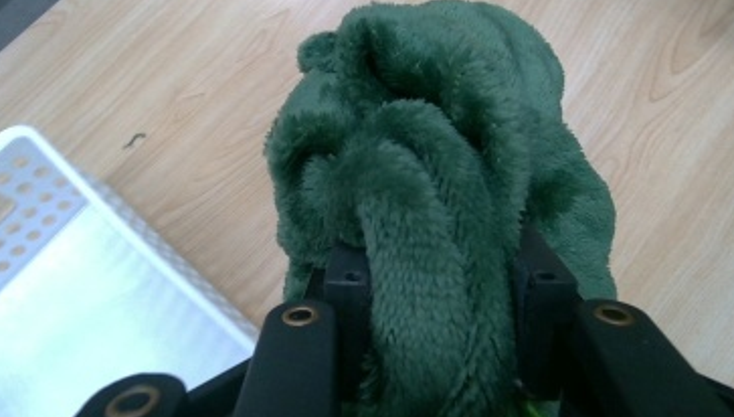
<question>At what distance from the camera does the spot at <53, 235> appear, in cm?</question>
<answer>About 33 centimetres.</answer>
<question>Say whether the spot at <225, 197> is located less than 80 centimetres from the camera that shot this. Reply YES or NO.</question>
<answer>YES.</answer>
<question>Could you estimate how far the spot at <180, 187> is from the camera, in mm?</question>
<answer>330 millimetres.</answer>
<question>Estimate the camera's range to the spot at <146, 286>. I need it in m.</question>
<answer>Maybe 0.31 metres.</answer>
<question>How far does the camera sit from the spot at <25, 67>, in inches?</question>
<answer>Somewhere near 15 inches.</answer>
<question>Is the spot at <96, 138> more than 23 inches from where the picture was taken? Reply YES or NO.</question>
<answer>NO.</answer>
